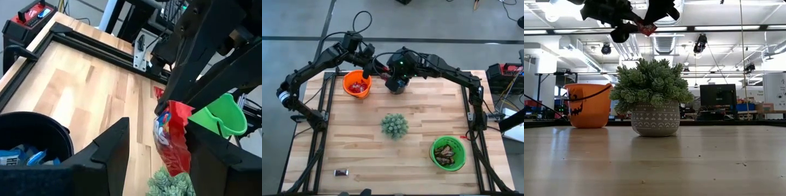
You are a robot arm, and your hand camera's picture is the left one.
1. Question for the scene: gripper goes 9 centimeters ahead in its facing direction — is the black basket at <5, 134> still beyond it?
Yes.
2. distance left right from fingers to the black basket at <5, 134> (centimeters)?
It's 22.3 centimeters left.
